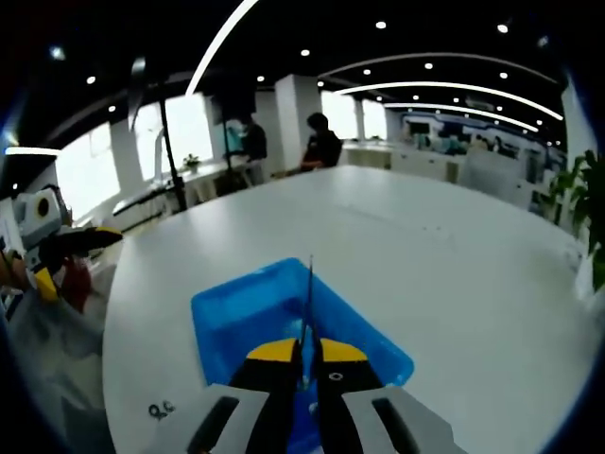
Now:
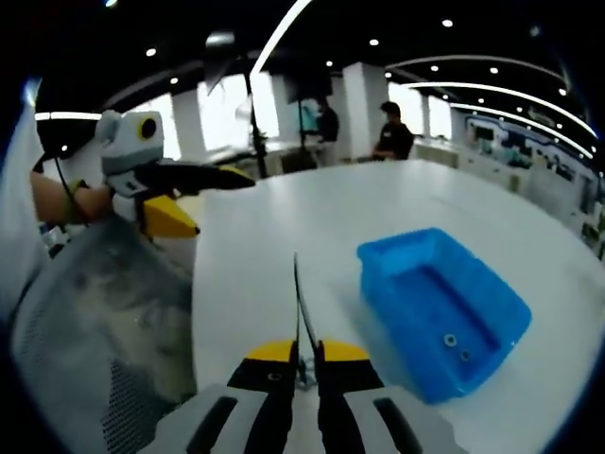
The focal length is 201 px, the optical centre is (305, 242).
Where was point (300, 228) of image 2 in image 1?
[187, 268]
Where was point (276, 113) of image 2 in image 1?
[209, 135]
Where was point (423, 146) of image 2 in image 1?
[357, 149]
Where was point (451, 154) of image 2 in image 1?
[385, 153]
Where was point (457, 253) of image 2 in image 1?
[315, 286]
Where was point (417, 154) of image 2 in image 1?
[347, 159]
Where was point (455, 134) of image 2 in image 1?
[390, 133]
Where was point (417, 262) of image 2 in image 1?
[279, 297]
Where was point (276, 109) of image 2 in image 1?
[209, 130]
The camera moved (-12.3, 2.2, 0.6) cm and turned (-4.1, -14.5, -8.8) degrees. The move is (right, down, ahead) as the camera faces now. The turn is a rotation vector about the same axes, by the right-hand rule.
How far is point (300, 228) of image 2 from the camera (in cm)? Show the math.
In image 1: (187, 268)
Lens distortion: too large to triangulate
Estimated depth ≈ 36.5 cm
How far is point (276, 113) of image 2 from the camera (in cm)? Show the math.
In image 1: (209, 135)
Lens distortion: too large to triangulate
Estimated depth ≈ 360.8 cm
